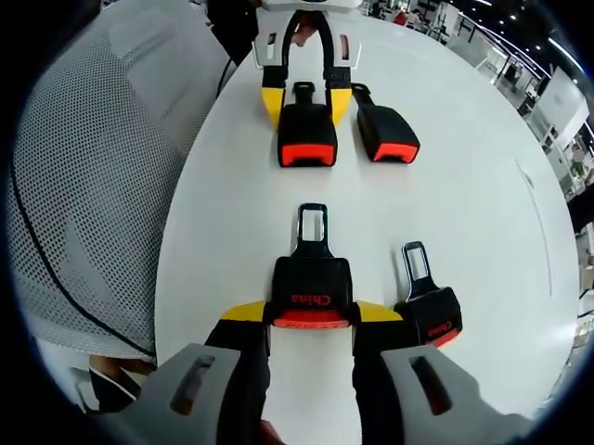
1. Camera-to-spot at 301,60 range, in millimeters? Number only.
278
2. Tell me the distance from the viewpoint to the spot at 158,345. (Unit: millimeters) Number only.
104
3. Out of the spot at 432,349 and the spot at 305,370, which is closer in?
spot at 432,349
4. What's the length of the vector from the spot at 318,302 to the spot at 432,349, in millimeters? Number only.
71
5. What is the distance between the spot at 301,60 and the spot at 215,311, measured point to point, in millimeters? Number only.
405
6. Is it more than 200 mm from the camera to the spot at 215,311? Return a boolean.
false
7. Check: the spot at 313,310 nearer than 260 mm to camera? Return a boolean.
true
